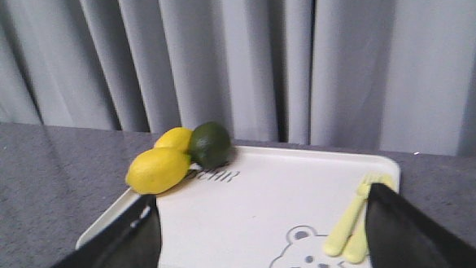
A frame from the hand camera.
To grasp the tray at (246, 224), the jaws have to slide left.
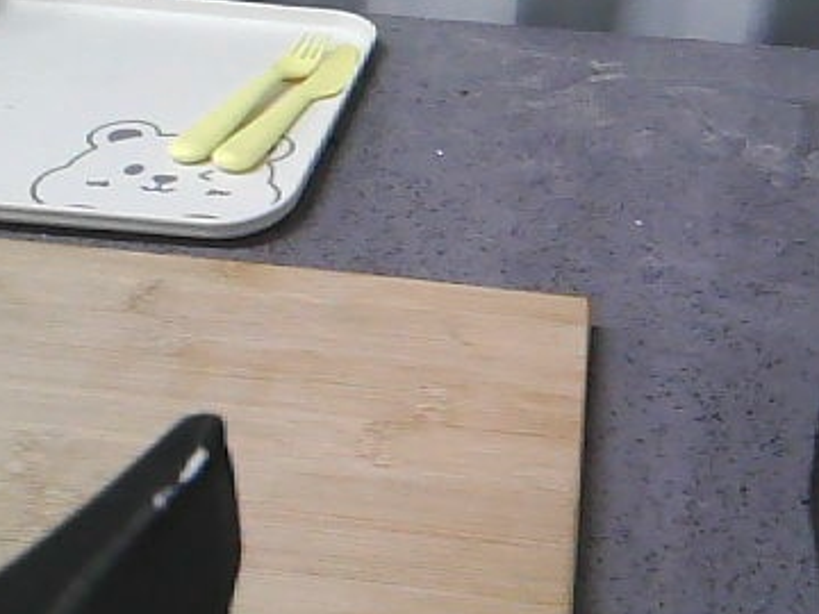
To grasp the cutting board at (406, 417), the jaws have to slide left.
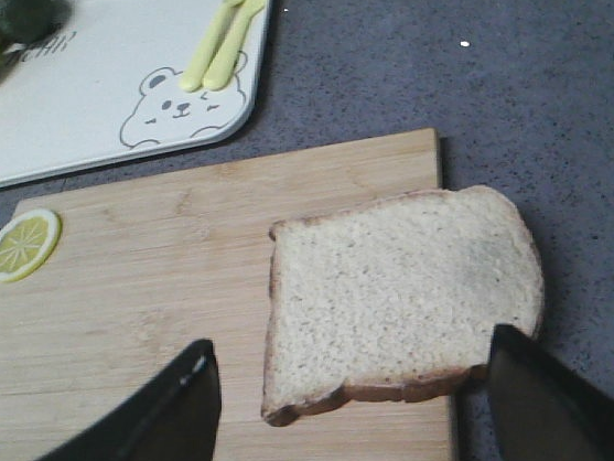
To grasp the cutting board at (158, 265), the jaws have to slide left.
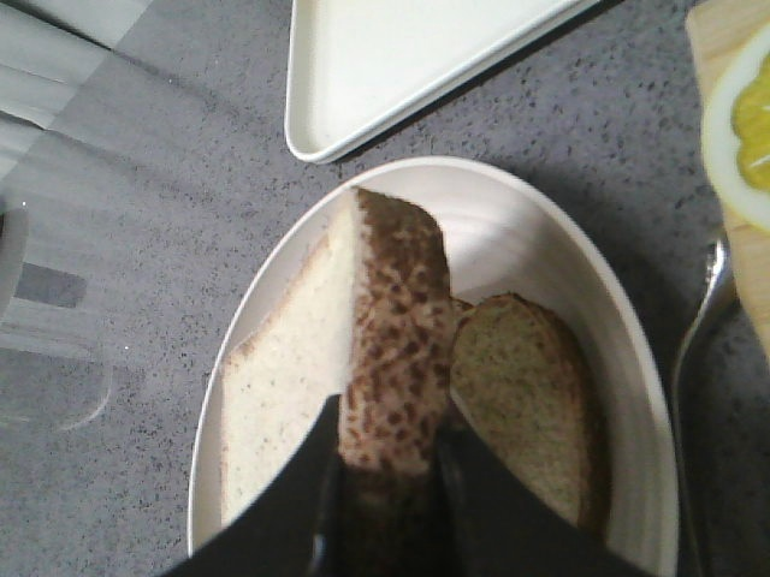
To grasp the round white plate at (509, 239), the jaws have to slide right.
